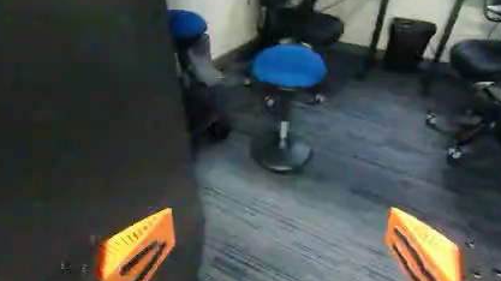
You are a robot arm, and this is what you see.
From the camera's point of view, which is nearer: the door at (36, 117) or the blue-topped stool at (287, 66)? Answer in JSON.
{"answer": "door"}
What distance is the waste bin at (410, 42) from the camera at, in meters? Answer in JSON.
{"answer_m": 2.466}
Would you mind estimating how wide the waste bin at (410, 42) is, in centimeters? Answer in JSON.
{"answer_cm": 32.7}
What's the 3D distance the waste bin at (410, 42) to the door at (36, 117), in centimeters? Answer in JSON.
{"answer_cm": 274.8}
